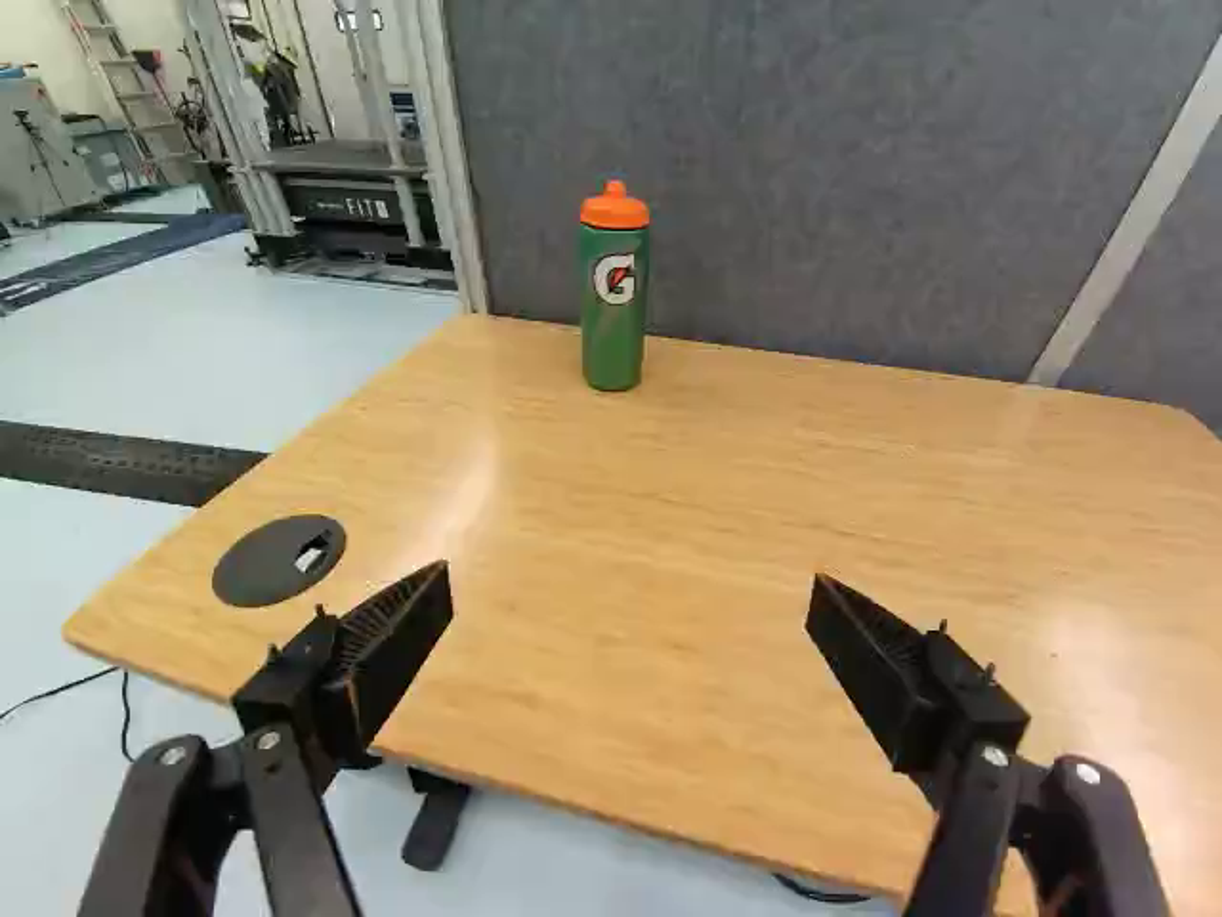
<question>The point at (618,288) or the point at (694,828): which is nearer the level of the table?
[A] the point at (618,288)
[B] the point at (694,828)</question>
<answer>B</answer>
